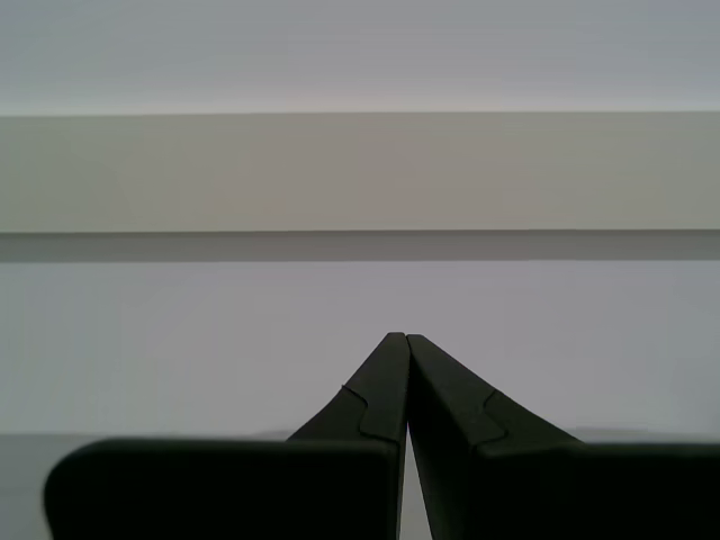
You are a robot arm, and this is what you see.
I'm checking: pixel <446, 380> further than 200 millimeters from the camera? no
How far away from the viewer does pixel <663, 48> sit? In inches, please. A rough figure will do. 14 inches
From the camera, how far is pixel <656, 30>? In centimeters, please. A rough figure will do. 37 centimeters
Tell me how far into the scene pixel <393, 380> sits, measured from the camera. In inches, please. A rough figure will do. 3 inches
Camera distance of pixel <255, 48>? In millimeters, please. 323 millimeters
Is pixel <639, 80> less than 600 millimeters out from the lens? yes
